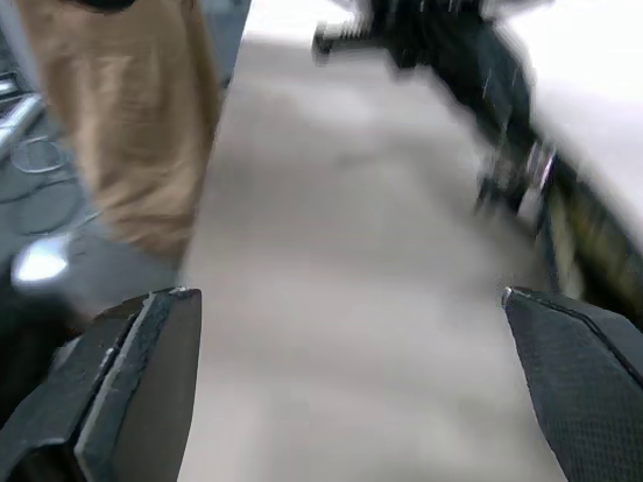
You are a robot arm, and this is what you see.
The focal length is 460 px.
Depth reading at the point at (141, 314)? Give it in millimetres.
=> 74 millimeters.
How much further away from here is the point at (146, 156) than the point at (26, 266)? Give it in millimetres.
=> 433 millimeters.
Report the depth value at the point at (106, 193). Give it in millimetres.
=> 839 millimeters.
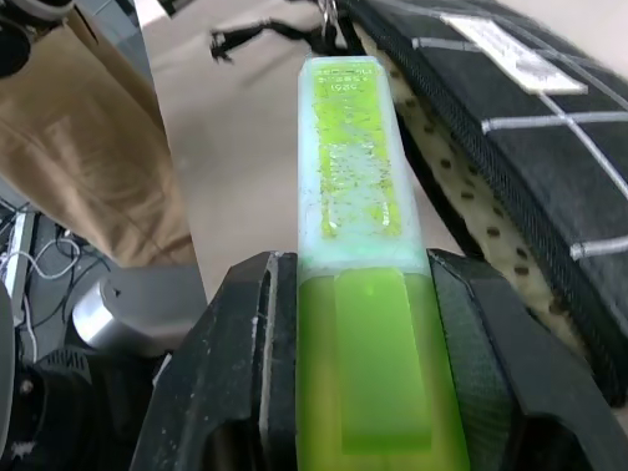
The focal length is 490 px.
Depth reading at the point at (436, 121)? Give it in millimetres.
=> 151 millimeters.
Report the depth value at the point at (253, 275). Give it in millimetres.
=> 83 millimeters.
